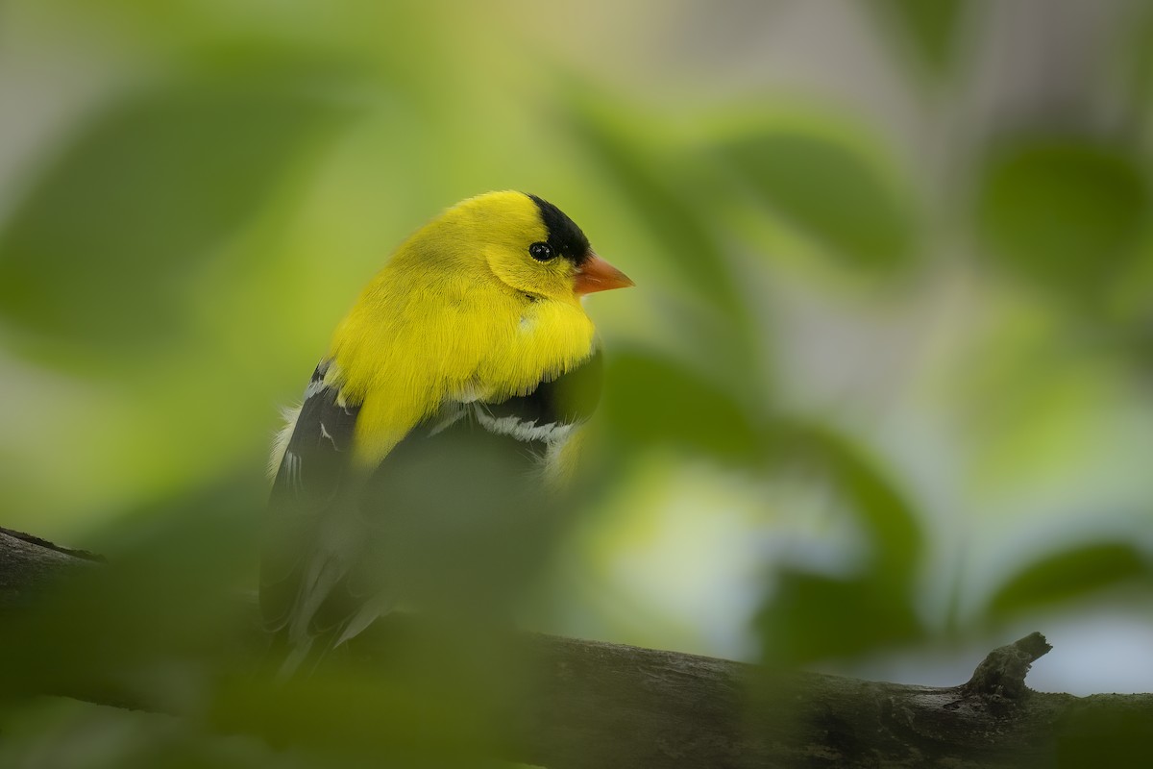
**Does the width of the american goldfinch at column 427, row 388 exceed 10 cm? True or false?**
False.

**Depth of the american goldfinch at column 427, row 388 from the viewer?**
About 9.9 in.

